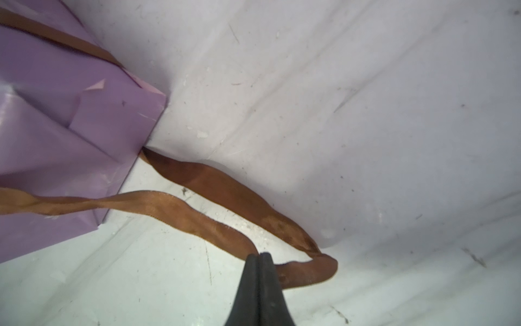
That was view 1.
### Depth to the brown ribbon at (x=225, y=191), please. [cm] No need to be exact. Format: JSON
{"estimate_cm": 13}

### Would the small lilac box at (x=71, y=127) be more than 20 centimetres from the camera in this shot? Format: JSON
{"estimate": false}

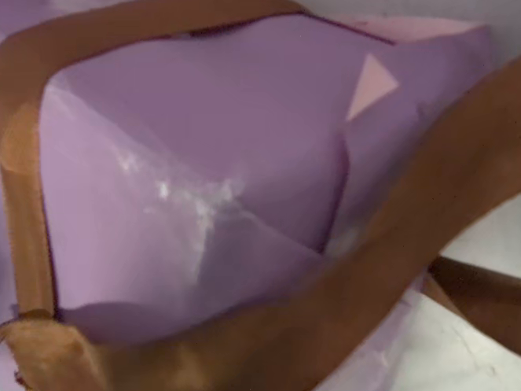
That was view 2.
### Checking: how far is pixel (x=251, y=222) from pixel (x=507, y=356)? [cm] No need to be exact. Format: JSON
{"estimate_cm": 9}

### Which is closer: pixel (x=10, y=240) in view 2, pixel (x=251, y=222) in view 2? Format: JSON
{"estimate": "pixel (x=251, y=222) in view 2"}

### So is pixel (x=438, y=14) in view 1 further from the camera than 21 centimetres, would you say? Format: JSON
{"estimate": false}

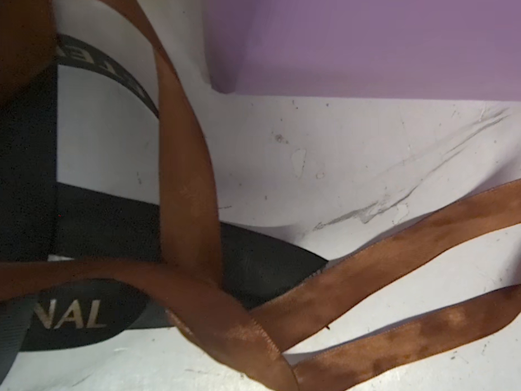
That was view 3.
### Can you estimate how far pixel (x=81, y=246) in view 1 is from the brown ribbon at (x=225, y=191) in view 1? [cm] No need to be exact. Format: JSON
{"estimate_cm": 18}

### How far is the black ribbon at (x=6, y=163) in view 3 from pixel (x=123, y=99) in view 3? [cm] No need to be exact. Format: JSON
{"estimate_cm": 4}

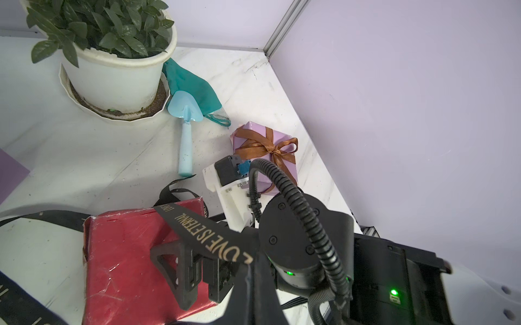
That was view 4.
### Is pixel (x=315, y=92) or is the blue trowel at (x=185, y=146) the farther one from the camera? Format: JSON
{"estimate": "pixel (x=315, y=92)"}

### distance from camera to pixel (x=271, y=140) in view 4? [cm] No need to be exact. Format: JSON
{"estimate_cm": 41}

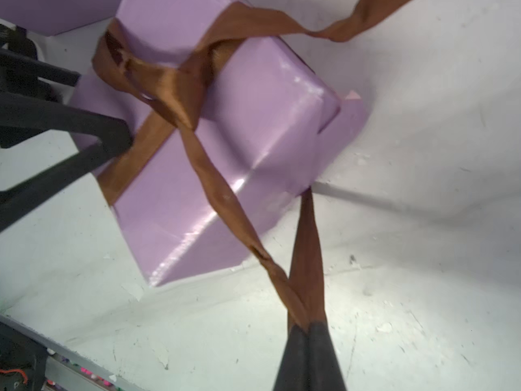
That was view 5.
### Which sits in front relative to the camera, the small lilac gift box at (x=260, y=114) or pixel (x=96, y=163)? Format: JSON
{"estimate": "small lilac gift box at (x=260, y=114)"}

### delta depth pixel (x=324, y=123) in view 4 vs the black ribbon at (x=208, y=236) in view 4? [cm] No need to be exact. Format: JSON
{"estimate_cm": 51}

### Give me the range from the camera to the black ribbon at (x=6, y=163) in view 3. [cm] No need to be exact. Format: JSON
{"estimate_cm": 15}

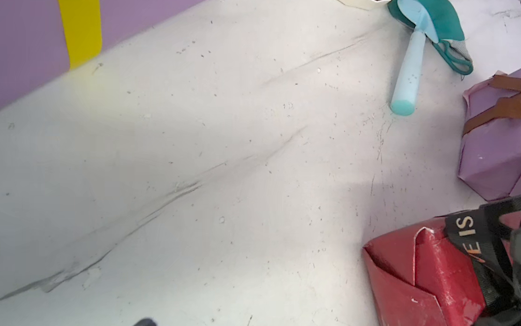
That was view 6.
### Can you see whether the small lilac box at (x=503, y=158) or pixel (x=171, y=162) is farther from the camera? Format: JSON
{"estimate": "small lilac box at (x=503, y=158)"}

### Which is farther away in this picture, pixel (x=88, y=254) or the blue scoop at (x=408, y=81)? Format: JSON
{"estimate": "blue scoop at (x=408, y=81)"}

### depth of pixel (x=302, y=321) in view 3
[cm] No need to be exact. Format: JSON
{"estimate_cm": 16}

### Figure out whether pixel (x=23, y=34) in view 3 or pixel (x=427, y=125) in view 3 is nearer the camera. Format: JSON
{"estimate": "pixel (x=23, y=34) in view 3"}

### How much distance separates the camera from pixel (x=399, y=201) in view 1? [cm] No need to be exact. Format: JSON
{"estimate_cm": 11}

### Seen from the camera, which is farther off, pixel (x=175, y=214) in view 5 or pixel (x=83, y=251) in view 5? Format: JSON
{"estimate": "pixel (x=83, y=251) in view 5"}

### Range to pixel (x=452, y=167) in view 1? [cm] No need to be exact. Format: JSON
{"estimate_cm": 10}

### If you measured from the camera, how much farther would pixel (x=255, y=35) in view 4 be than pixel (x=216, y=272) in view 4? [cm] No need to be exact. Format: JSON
{"estimate_cm": 45}

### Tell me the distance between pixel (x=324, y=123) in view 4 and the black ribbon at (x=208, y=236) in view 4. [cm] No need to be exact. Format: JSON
{"estimate_cm": 61}

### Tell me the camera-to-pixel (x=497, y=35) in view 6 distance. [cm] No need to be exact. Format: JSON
{"estimate_cm": 49}

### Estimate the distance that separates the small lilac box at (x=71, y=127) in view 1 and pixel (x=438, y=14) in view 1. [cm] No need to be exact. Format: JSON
{"estimate_cm": 21}

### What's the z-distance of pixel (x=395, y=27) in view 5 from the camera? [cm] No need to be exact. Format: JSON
{"estimate_cm": 16}

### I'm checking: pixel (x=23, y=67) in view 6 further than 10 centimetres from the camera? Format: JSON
{"estimate": true}

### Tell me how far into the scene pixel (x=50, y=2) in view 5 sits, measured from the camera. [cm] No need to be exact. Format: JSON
{"estimate_cm": 27}

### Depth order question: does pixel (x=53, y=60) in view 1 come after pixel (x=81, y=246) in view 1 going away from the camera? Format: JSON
{"estimate": false}

